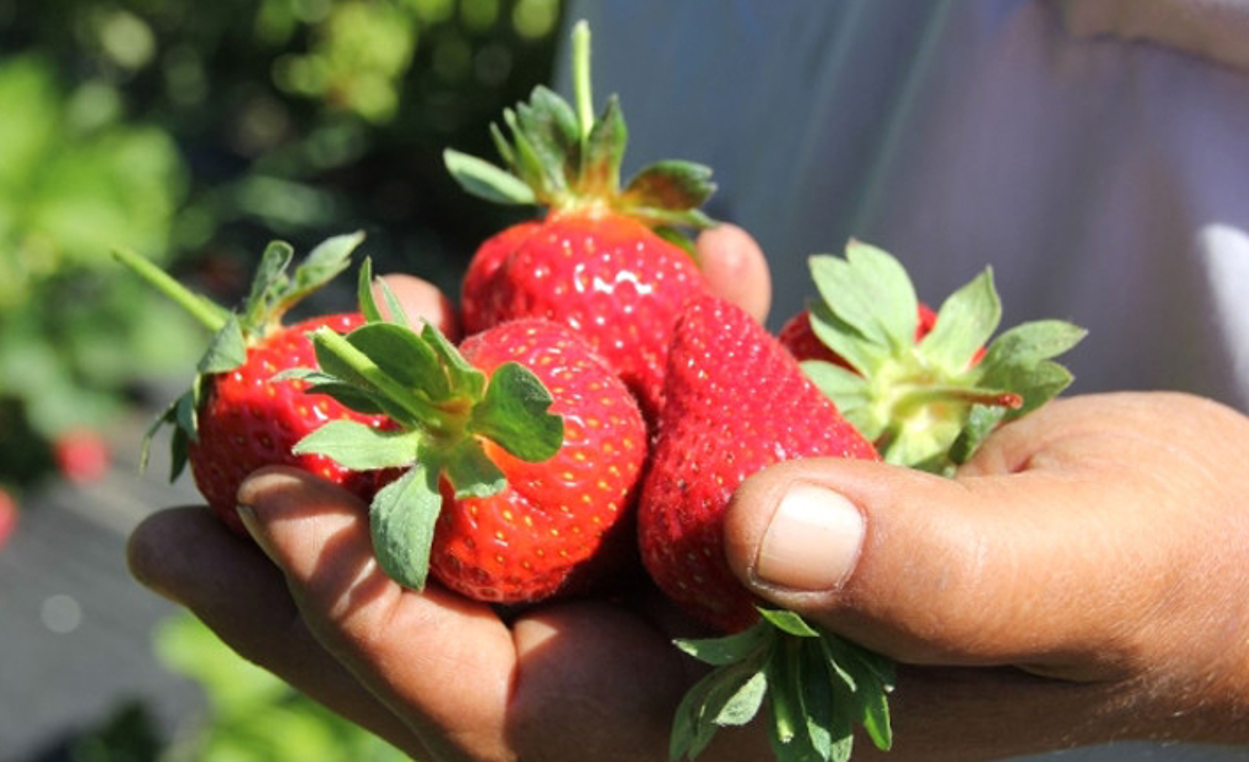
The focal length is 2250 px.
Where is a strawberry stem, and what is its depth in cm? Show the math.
Position in the image: (386, 382)
Edge pixels: (314, 331), (453, 432)
Span in pixels = √((453 − 314)² + (432 − 331)²) = 172 px
Actual span ≈ 2.3 cm
Distance = focal length × actual span / span in pixels = 2250 × 2.3 / 172 = 30.1 cm
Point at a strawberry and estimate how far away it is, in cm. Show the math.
Position in the image: (584, 232)
Edge pixels: (535, 91), (651, 412)
Span in pixels = √((651 − 535)² + (412 − 91)²) = 341 px
Actual span ≈ 5.4 cm
Distance = focal length × actual span / span in pixels = 2250 × 5.4 / 341 = 35.6 cm
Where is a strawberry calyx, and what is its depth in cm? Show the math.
Position in the image: (423, 425)
Edge pixels: (360, 276), (473, 495)
Span in pixels = √((473 − 360)² + (495 − 276)²) = 246 px
Actual span ≈ 3.3 cm
Distance = focal length × actual span / span in pixels = 2250 × 3.3 / 246 = 30.2 cm
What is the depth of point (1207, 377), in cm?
35.3
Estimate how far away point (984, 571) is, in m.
0.279
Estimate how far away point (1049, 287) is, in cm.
37.8
